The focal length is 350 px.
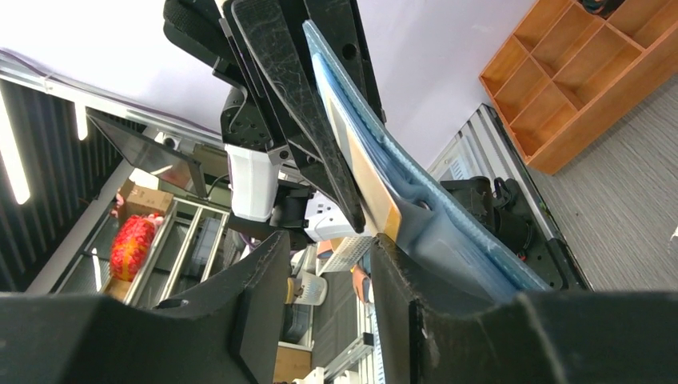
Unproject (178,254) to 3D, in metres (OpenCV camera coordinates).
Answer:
(-1.799, 0.673, 3.973)

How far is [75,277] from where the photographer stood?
143.27 inches

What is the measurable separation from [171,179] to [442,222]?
83.2 cm

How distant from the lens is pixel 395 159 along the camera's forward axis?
0.356 ft

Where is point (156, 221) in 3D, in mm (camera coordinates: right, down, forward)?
(-2068, 288, 3990)

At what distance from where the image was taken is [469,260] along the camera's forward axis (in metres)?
0.097

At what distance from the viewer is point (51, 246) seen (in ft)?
11.853

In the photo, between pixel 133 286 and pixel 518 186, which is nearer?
pixel 518 186

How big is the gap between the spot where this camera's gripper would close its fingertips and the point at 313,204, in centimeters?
37.5

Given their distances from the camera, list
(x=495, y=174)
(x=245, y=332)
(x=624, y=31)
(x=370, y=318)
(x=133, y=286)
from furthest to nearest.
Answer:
(x=133, y=286) > (x=370, y=318) > (x=495, y=174) > (x=624, y=31) > (x=245, y=332)

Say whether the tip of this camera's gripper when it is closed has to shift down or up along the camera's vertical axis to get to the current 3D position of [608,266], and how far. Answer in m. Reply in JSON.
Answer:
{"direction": "down", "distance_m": 0.060}

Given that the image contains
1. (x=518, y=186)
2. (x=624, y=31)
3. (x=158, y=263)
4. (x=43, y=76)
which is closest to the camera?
(x=624, y=31)

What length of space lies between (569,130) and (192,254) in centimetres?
423.9

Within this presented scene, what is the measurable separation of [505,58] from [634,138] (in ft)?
0.924

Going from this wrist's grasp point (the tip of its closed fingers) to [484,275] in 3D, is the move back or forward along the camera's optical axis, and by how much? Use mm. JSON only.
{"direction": "back", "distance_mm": 56}

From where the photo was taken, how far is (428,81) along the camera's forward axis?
2.199ft

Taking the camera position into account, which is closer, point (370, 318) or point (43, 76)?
point (43, 76)

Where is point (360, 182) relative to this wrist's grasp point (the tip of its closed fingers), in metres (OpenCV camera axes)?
(0.013, -0.023, -0.010)

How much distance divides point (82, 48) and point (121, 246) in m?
3.544

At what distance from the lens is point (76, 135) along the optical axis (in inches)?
136.47

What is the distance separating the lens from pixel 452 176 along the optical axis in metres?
0.721

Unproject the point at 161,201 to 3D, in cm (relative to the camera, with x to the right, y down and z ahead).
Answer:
(-207.0, 5.7, 410.7)

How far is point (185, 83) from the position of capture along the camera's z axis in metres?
0.678

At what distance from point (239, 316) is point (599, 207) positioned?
0.479 metres

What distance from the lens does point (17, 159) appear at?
2.670 m

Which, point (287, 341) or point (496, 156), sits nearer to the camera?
point (496, 156)

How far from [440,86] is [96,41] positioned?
64.7 cm
